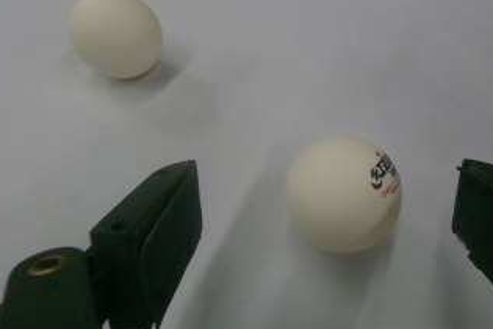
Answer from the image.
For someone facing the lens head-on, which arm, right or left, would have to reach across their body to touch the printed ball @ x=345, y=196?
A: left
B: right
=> B: right
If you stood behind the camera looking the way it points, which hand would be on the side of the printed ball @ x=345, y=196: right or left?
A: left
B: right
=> B: right
